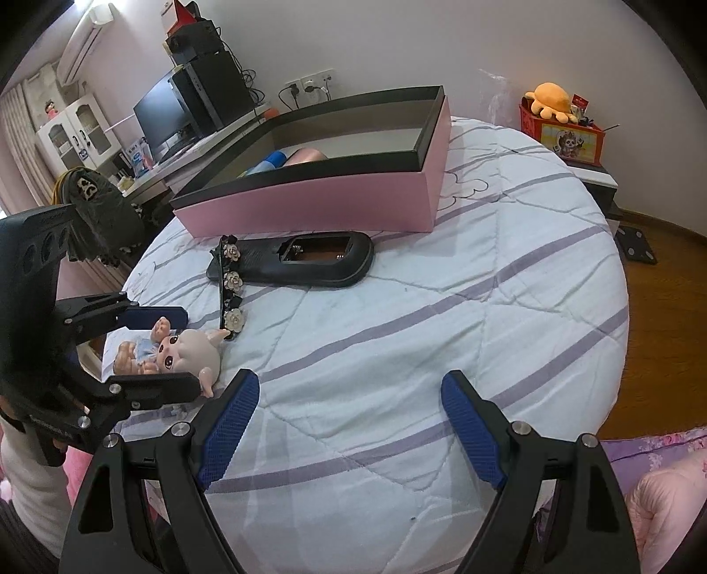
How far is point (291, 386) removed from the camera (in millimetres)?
133

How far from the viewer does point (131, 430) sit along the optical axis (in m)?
0.141

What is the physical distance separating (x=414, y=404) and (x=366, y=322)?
0.053 metres

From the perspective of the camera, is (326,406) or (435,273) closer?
(326,406)

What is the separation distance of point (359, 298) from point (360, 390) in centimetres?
5.6

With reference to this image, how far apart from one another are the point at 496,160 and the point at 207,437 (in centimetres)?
29.3

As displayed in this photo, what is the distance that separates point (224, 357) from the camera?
0.160 meters

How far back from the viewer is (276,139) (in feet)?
1.255

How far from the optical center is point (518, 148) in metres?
0.214

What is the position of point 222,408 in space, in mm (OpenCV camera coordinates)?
(-44, 36, 82)

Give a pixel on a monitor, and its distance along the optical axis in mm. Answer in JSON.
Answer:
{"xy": [163, 115], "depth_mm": 982}

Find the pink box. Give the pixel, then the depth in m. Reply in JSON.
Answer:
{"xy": [309, 207], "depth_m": 0.197}

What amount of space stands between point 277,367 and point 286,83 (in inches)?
53.74

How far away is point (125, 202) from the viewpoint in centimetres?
91.2

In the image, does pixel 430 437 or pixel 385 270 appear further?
pixel 385 270

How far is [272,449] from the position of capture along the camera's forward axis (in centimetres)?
11.2

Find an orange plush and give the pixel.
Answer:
[552, 100]

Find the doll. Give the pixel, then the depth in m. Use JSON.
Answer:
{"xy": [185, 353], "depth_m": 0.133}

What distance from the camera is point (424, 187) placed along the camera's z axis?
15.0cm

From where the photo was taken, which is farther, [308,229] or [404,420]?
[308,229]

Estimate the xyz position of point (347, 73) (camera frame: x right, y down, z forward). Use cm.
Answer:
(-0.8, -98.7, 86.1)
